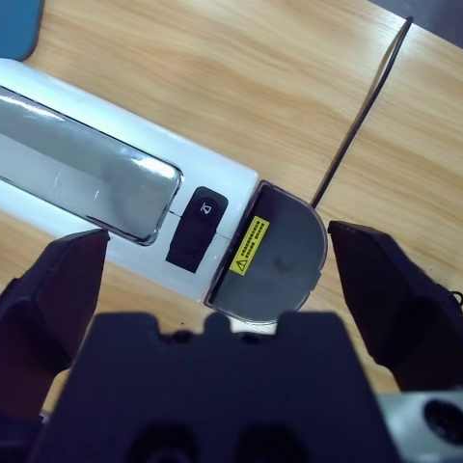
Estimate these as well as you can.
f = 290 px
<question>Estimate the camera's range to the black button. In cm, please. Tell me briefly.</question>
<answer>16.2 cm or so.</answer>
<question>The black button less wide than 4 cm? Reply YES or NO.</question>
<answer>YES.</answer>
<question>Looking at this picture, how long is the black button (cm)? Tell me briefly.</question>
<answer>Probably 4.7 cm.</answer>
